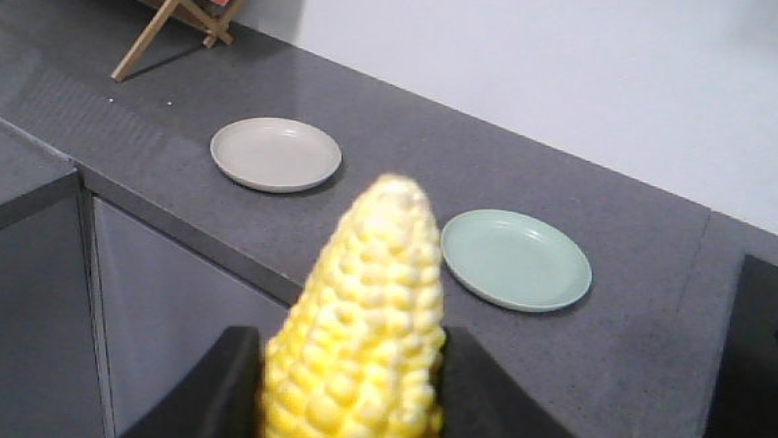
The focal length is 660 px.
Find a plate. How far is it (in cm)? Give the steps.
Location: (271, 154)
Endpoints: (212, 154), (340, 154)
Apparent size = 340 - 212 = 128 px
Physical size ≈ 19.5 cm
Depth = focal length × physical size / apparent size = 660 × 19.5 / 128 = 100.5 cm
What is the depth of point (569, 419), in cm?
69.6
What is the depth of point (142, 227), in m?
0.945
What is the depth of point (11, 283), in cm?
95.0
